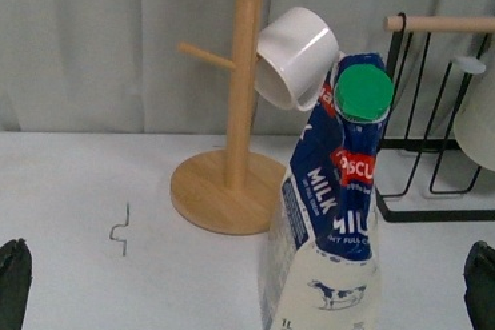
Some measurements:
- With only the camera's flash lighting them and equally reflective surfaces, which should I tell someone will look dimmer, the green cap at 363,88 or the wooden mug tree?
= the wooden mug tree
- In a depth map coloured red for near and blue for far, would the green cap at 363,88 be bluer than the wooden mug tree?
= no
- Does the green cap at 363,88 lie within pixel columns 0 to width / 2?
= no
- Is the green cap at 363,88 lost if only the left half of the frame is kept?
= yes
